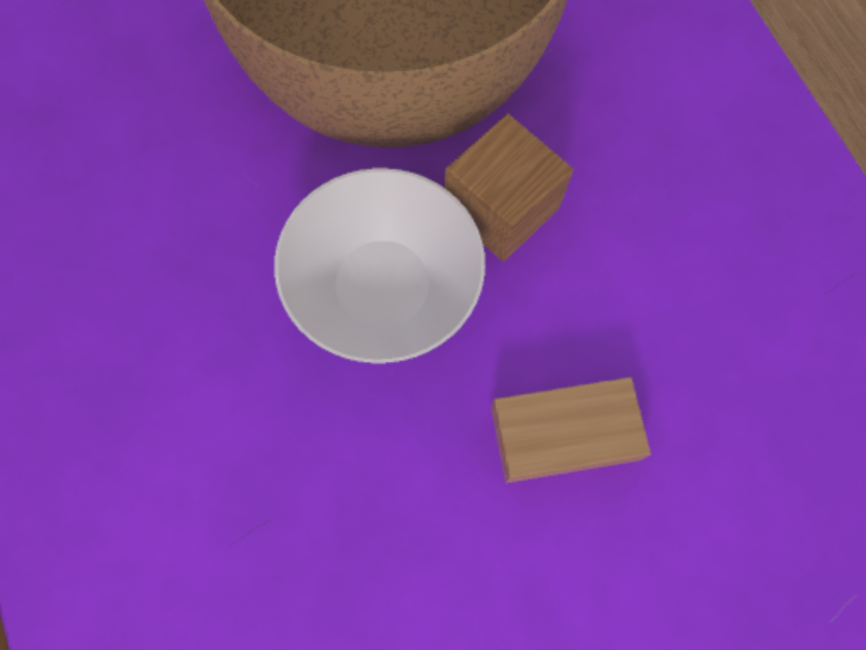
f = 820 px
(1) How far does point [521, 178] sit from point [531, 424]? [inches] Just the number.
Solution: 5
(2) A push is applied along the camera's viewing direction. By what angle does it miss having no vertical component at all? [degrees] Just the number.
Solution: 71
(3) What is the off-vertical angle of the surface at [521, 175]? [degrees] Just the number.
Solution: 90
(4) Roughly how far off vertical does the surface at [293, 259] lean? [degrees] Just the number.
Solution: 40
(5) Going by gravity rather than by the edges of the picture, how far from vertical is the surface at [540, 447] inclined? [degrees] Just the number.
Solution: 90
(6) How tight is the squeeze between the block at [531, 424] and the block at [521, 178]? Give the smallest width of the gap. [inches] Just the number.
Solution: 3
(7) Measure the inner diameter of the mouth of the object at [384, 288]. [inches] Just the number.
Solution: 4
